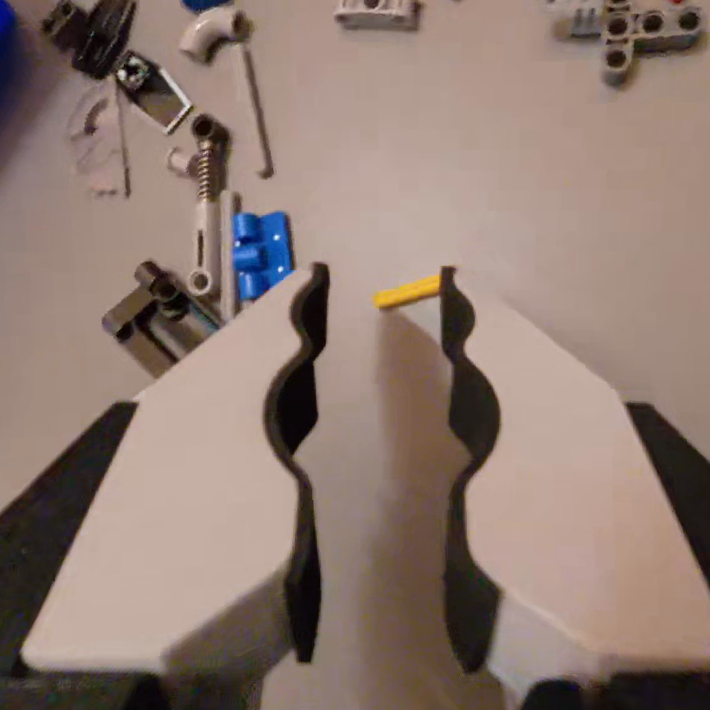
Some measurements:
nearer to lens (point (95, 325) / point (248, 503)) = point (248, 503)
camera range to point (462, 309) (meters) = 0.120
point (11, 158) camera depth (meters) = 0.222
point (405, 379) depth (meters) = 0.177
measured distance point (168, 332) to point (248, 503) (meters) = 0.124
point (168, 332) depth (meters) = 0.195
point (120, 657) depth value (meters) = 0.065
